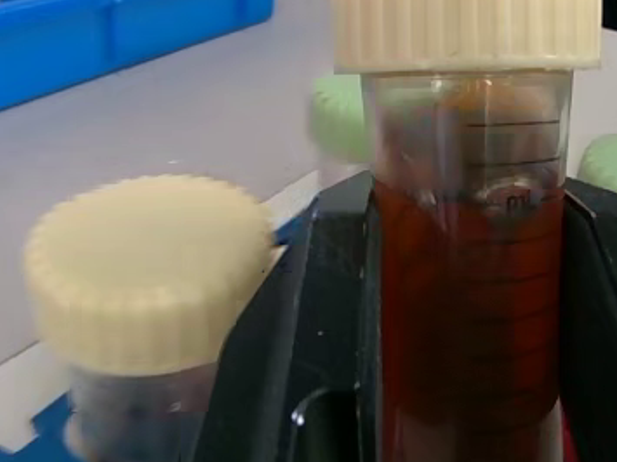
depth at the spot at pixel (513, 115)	7.3 cm.
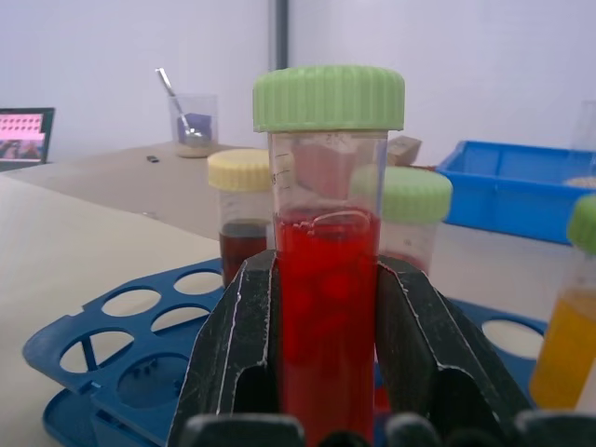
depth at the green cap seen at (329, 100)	6.9 cm.
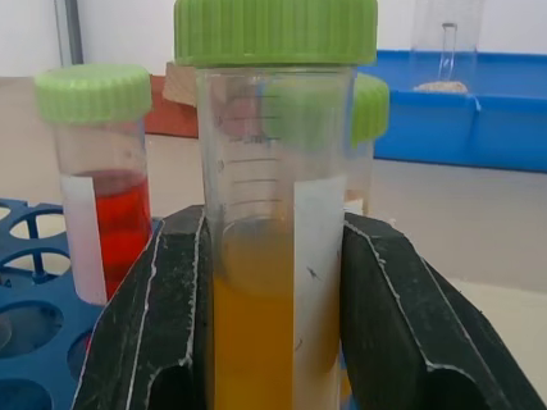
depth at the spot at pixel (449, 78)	51.2 cm.
